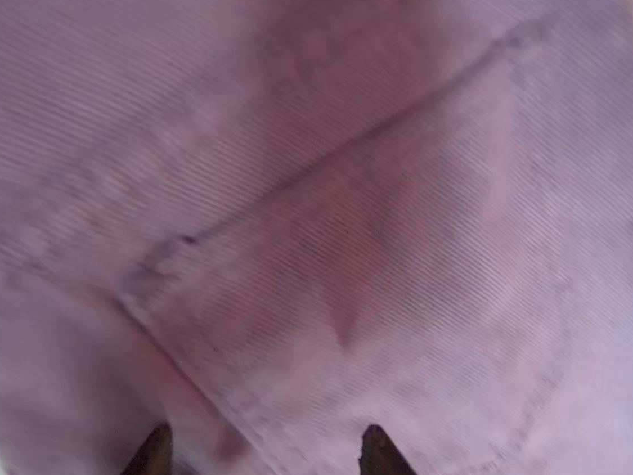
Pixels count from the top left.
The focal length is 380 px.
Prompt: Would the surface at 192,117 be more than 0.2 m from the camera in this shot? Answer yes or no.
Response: No.

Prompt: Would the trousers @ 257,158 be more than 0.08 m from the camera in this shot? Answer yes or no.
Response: Yes.

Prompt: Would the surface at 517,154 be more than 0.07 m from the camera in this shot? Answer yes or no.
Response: Yes.

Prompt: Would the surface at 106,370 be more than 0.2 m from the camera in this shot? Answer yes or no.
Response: No.

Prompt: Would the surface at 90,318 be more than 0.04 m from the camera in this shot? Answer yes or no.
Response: Yes.

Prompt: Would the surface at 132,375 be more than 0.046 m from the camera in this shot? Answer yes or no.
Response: Yes.

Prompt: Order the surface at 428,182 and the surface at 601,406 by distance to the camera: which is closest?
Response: surface at 428,182

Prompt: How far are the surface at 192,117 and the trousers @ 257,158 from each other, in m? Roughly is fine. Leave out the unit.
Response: 0.02

